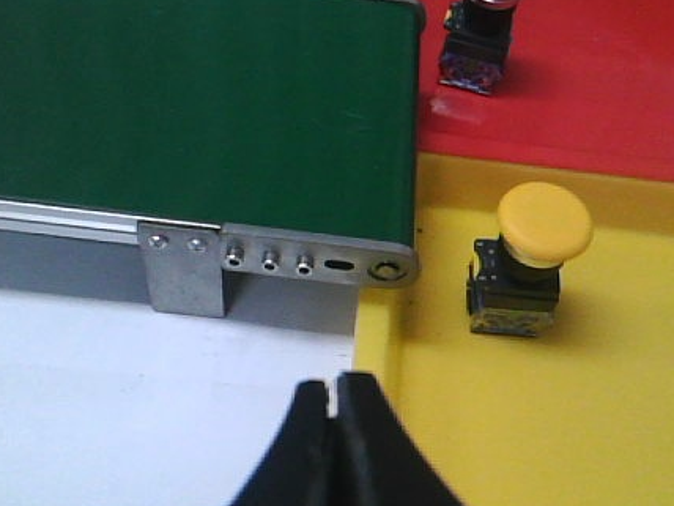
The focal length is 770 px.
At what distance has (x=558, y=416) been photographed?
1.133ft

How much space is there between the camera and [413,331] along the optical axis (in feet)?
1.193

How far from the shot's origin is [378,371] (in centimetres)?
32.1

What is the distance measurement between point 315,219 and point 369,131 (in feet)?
0.180

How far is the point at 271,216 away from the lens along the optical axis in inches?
12.22

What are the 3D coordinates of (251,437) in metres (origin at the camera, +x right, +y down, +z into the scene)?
(-0.036, 0.078, 0.331)

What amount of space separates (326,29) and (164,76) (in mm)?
83

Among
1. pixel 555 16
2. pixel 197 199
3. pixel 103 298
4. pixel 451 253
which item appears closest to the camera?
pixel 197 199

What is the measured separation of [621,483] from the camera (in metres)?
0.331

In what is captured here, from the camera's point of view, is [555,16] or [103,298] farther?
[555,16]

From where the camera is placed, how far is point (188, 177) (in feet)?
1.042

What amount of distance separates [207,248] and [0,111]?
109 millimetres

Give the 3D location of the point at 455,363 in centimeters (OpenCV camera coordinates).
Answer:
(5.4, 5.0, 35.6)

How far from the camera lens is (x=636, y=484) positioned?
0.331 meters

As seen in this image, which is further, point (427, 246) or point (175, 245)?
point (427, 246)

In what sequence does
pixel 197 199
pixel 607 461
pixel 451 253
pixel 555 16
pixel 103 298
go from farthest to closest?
pixel 555 16, pixel 451 253, pixel 103 298, pixel 607 461, pixel 197 199

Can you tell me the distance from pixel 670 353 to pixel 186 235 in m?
0.229

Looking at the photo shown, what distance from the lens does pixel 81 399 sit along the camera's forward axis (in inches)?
13.14

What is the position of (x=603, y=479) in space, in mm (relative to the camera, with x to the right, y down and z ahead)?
(111, 94, 331)

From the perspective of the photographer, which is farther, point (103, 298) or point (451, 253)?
point (451, 253)

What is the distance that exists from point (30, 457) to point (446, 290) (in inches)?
7.78

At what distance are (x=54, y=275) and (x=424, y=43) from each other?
0.259 meters

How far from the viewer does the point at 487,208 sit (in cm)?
40.5
